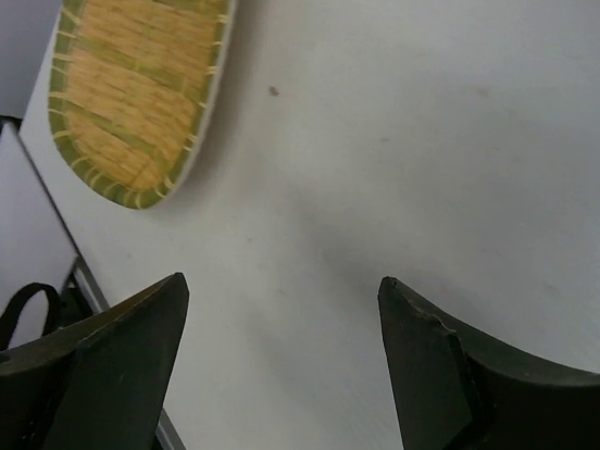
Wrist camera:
Q1. Please determine whether point (414, 48) is closer to the camera than point (150, 104). Write 1 for yes and 0 for no.
A1. 1

Q2. the depth at point (123, 51)? A rough figure will do. Write numbers in words.
A2. twenty-eight centimetres

Q3. What's the straight distance from point (417, 107) over to point (294, 403)? A rough figure will do. Write numbers in words.
A3. fifteen centimetres

Q4. How far away does point (116, 84) sit from the point where this was shot? A rough figure will do. Write numbers in words.
A4. twenty-nine centimetres

